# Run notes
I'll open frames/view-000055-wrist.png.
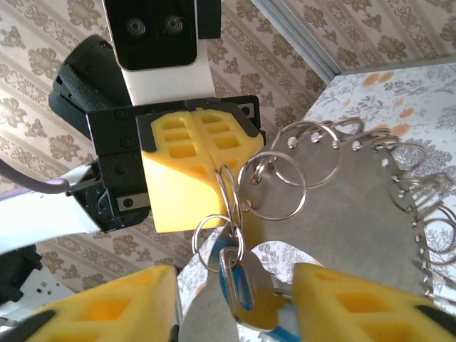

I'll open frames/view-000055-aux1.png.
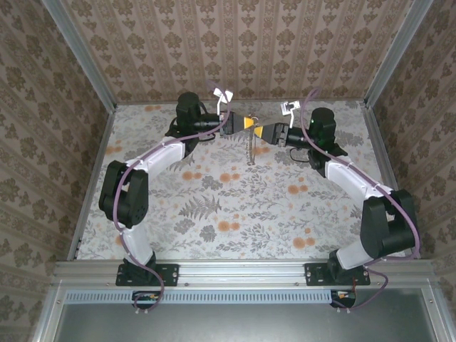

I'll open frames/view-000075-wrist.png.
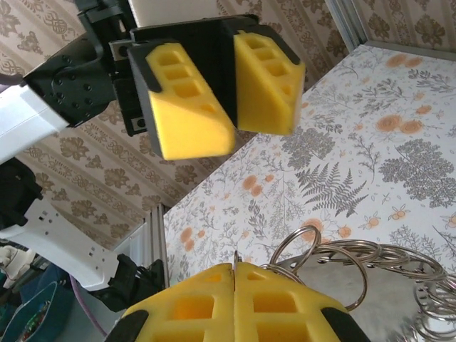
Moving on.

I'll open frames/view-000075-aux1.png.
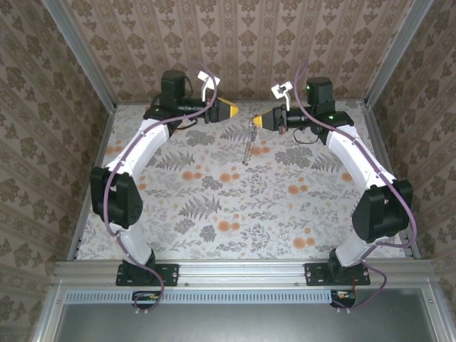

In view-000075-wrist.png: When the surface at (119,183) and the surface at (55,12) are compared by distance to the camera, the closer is the surface at (55,12).
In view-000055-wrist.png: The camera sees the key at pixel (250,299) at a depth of 8.8 cm.
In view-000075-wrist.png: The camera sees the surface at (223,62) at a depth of 17.4 cm.
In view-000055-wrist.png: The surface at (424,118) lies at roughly 43.5 cm from the camera.
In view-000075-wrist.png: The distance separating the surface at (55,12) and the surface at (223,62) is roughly 59.3 cm.
